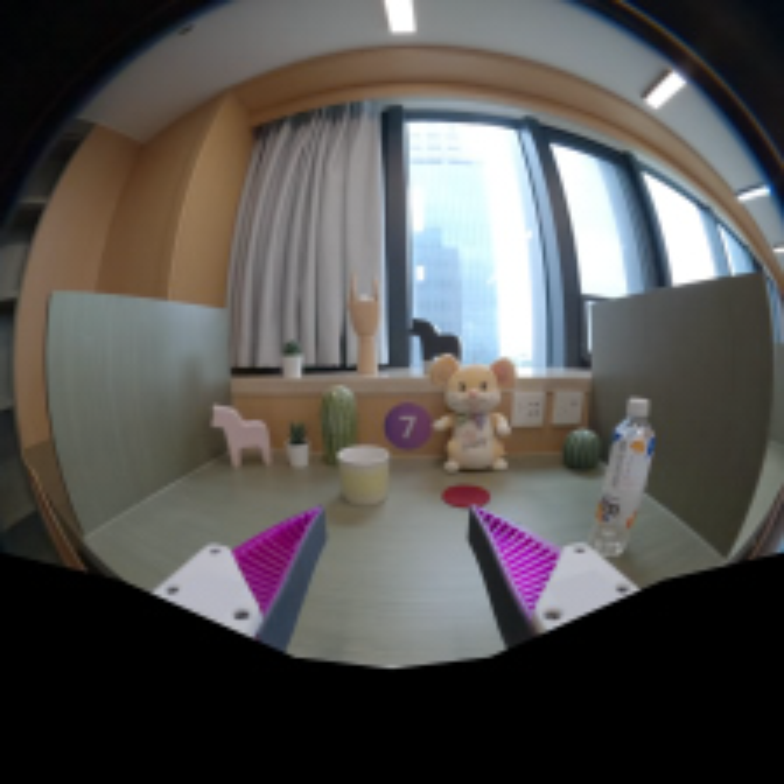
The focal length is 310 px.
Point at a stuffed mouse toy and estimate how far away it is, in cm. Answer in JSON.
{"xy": [470, 393], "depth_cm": 62.3}
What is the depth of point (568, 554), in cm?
8.7
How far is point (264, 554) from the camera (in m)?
0.100
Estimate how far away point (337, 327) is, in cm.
103.0
